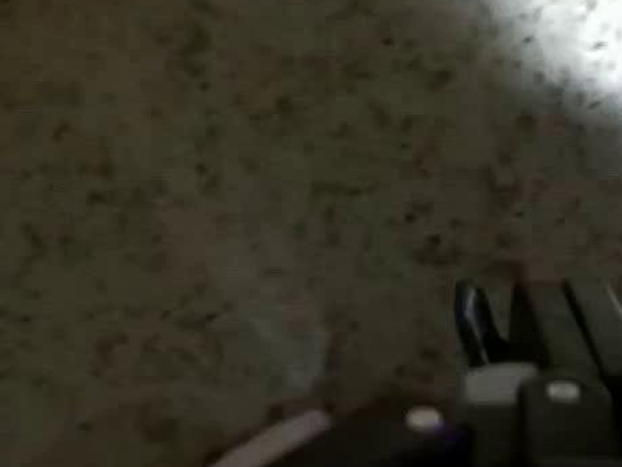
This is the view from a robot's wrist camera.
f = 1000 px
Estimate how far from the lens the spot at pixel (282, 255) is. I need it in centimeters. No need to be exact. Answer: 24 centimeters
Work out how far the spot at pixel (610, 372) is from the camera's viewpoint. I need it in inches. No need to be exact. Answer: 5 inches
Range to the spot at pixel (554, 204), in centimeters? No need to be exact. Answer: 23 centimeters
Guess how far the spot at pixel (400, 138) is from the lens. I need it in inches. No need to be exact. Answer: 9 inches
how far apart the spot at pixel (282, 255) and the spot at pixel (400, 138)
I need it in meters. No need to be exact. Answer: 0.04 meters
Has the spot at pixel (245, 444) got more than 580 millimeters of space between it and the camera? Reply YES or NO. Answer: NO
